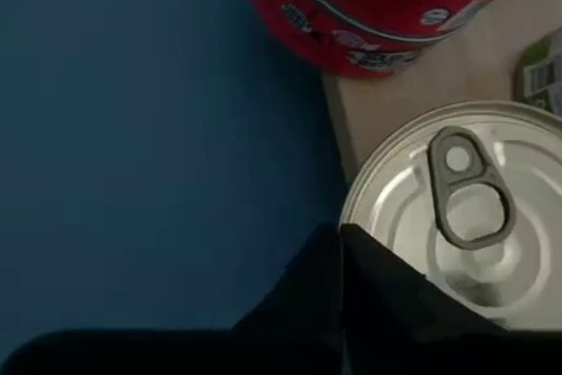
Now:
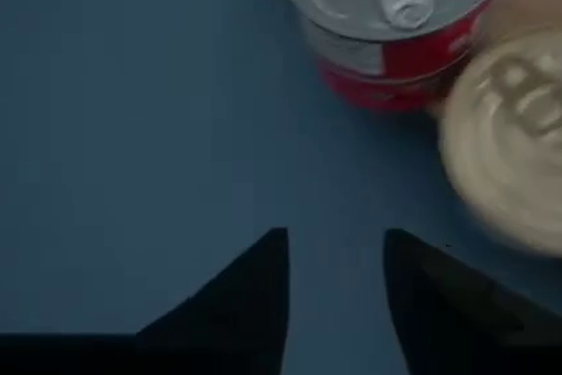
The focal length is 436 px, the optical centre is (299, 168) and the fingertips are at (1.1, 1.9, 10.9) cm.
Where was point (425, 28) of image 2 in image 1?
out of view
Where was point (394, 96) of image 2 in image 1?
[310, 31]
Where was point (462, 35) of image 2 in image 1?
[449, 9]
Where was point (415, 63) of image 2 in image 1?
[373, 1]
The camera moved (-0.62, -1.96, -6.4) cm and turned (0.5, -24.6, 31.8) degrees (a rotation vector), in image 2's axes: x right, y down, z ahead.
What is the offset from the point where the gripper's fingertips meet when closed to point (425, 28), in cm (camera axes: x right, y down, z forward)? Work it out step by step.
Same point in image 1: out of view, so can't triangulate
Depth ≈ 15.0 cm
Right of the camera = (x - centre x) * depth / focal length = (425 - 299) * 15.0 / 436 = 4.3 cm
Down from the camera = (y - centre y) * depth / focal length = (28 - 168) * 15.0 / 436 = -4.8 cm
Offset = (right, down, depth) - fingertips = (4.3, -4.8, 15.0) - (1.1, 1.9, 10.9) = (3.2, -6.7, 4.1) cm
Would closing now pinch that exact spot? no
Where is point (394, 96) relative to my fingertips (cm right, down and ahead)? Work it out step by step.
Same point in image 1: (310, 31)
Lens distortion: small
Without the rotation = (310, 31) rotated by (-0.5, 24.6, -31.8) degrees = (418, -11)
Parallax in y = -11 - 96 = -107 px
Pixels from centre = -11 - 168 = -179 px
Depth = (focal length * move down - pixels from centre * move ahead) / parallax = (436 * (-1.96) - (-179) * (-6.4)) / (-107) = (-854.56 - 1145.6) / (-107) = -2000.16 / (-107) = 18.7 cm
Right of the camera = (x - centre x) * depth / focal length = (394 - 299) * 18.7 / 436 = 4.1 cm
Down from the camera = (y - centre y) * depth / focal length = (96 - 168) * 18.7 / 436 = -3.1 cm
Offset = (right, down, depth) - fingertips = (4.1, -3.1, 18.7) - (1.1, 1.9, 10.9) = (3.0, -5.0, 7.8) cm
Would closing now pinch that exact spot? no
